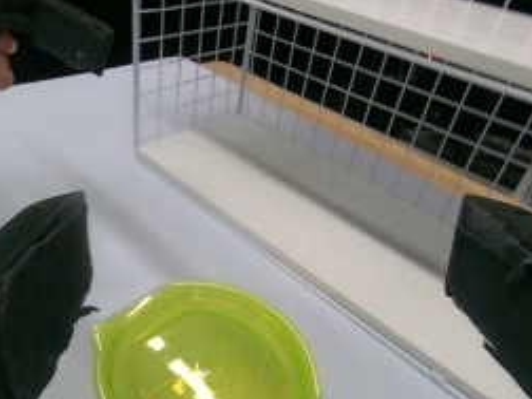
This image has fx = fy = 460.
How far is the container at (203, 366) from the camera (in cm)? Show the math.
Actual size ≈ 10.4 cm
Edges: (93, 366), (313, 366)
Size in pixels = 313 - 93 = 220 px
Depth = focal length · actual size / size in pixels = 460 · 10.4 / 220 = 21.7 cm
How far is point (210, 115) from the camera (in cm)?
57.2
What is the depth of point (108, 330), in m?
0.23
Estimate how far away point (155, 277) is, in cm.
34.8
